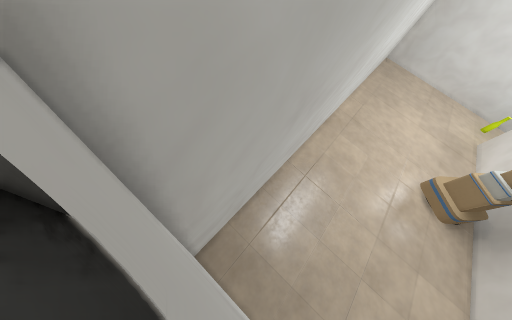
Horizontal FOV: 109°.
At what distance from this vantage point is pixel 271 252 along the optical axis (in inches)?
59.14

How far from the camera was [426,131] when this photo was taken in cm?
293.1

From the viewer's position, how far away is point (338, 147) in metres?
2.289

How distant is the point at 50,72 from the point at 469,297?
2945 mm

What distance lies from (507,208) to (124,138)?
3.433m

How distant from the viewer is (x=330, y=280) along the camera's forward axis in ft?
4.922

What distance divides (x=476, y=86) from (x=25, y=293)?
5611mm

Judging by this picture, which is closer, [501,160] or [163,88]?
[163,88]

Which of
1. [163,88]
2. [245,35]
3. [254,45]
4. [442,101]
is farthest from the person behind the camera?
[442,101]

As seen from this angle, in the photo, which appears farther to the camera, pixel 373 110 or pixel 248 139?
pixel 373 110

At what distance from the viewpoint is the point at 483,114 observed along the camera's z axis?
11.785ft

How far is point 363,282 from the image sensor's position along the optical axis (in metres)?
1.552

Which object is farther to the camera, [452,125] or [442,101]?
[442,101]

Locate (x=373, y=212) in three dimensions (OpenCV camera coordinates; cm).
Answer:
(123.1, 55.0, 192.8)

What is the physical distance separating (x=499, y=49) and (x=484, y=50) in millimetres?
165

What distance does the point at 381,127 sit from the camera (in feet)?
8.875

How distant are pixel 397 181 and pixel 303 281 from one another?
170.3 cm

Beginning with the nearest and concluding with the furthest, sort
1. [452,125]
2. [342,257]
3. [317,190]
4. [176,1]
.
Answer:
[176,1], [342,257], [317,190], [452,125]

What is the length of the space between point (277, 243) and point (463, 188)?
6.784ft

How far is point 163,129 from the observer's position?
0.182 metres

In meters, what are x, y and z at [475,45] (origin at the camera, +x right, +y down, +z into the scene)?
(3.797, -1.981, 3.182)

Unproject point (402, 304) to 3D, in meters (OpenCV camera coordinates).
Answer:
(1.224, 1.207, 1.537)

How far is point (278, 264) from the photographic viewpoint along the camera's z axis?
4.822 feet
